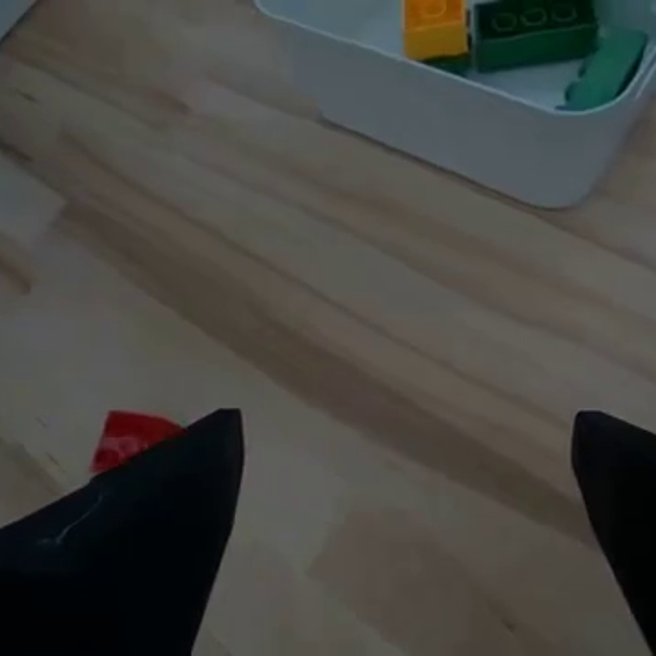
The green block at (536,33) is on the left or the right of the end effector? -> Confirmed: right.
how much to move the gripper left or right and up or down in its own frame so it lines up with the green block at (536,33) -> It's 0.086 m to the right and 0.095 m up in the gripper's frame.
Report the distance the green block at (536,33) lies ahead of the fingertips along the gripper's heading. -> Close to 0.262 m.
